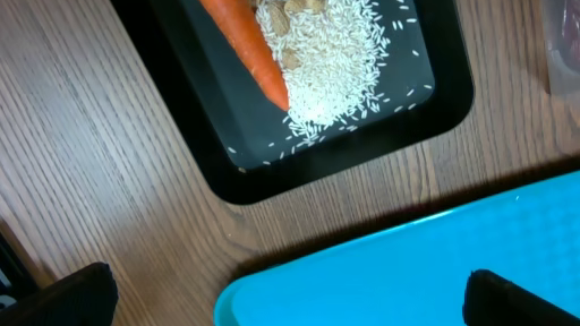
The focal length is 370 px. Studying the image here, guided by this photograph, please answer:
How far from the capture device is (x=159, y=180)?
301mm

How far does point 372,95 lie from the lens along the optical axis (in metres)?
0.270

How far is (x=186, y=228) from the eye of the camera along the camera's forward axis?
317 millimetres

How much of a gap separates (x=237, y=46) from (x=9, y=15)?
0.165 m

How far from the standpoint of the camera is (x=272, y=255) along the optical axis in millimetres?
328

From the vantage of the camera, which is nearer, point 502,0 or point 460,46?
point 460,46

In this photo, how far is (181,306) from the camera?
34.9cm

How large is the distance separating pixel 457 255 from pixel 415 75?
16.6 centimetres

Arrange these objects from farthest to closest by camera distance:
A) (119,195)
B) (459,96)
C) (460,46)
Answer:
(119,195)
(459,96)
(460,46)

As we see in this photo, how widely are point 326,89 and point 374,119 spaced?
0.148 ft

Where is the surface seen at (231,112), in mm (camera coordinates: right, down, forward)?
(-44, -38, 276)

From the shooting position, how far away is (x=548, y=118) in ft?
0.923

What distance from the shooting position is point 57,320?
7.4cm

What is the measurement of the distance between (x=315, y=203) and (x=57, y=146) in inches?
8.32

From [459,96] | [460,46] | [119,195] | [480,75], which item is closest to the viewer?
[460,46]

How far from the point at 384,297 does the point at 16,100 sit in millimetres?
346

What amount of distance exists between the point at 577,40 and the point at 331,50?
15.6 cm

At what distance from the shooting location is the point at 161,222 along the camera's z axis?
31.5 centimetres

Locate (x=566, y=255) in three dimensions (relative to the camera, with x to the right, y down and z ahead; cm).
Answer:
(24.7, 8.2, 32.5)

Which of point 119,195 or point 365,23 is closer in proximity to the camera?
point 365,23

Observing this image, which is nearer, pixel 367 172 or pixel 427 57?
pixel 427 57

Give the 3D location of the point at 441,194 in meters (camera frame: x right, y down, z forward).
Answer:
(0.126, 0.026, 0.305)

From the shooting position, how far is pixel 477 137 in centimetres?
28.7
